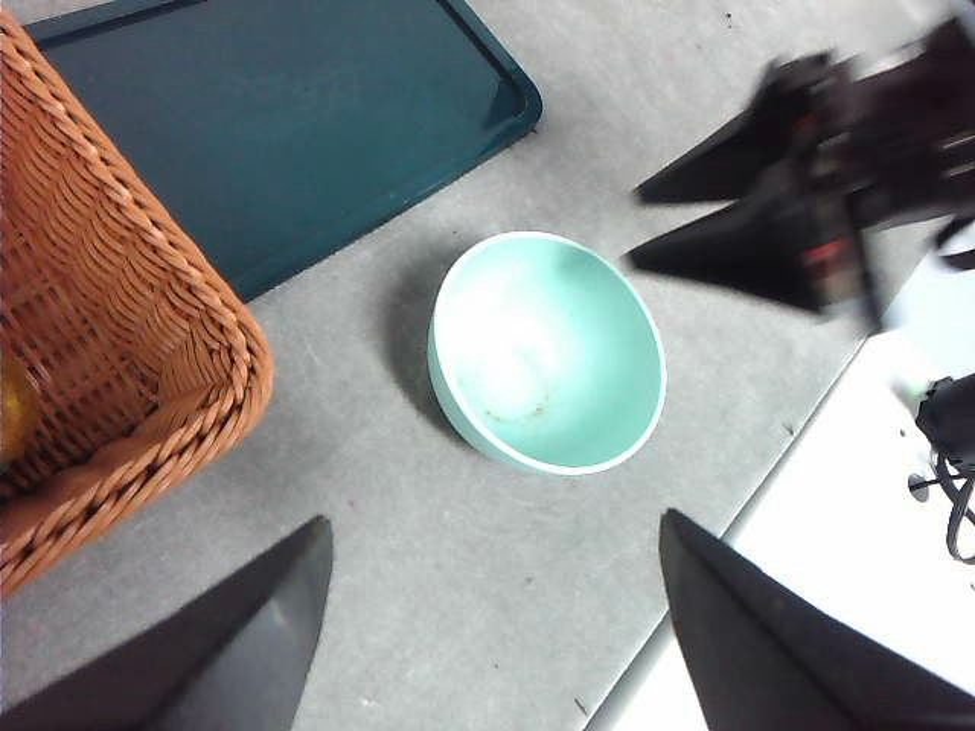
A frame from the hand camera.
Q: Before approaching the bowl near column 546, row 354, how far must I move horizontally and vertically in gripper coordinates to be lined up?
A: right by 1.0 inches, down by 2.3 inches
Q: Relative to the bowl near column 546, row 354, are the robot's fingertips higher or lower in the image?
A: lower
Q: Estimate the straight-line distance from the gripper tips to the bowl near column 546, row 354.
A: 10.5 inches
